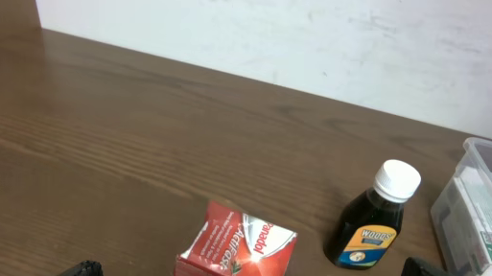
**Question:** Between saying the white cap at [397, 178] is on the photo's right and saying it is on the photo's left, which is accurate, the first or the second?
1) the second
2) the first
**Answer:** 2

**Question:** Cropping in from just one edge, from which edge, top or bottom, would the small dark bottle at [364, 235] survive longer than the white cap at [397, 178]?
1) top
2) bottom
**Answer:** 1

